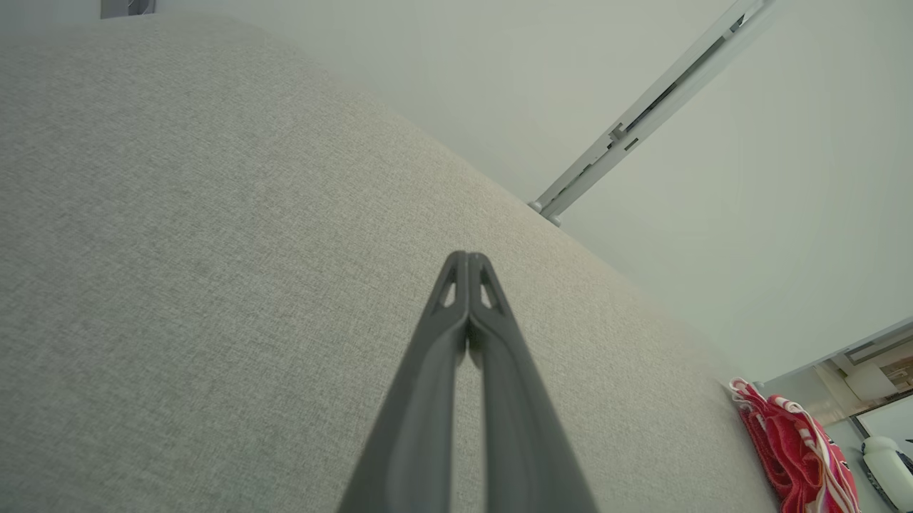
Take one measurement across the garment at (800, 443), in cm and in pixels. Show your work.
Actual size ≈ 8.0 cm
Endpoints: (761, 461), (825, 433)
Apparent size = √((825 - 761)² + (461 - 433)²) = 70 px
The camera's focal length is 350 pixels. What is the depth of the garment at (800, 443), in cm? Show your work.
Depth = focal length × actual size / apparent size = 350 × 8.0 / 70 = 40.0 cm
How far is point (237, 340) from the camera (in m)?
0.173
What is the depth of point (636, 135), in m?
0.768
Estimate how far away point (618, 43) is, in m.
0.668
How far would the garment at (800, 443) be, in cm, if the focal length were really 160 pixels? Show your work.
Depth = focal length × actual size / apparent size = 160 × 8.0 / 70 = 18.3 cm
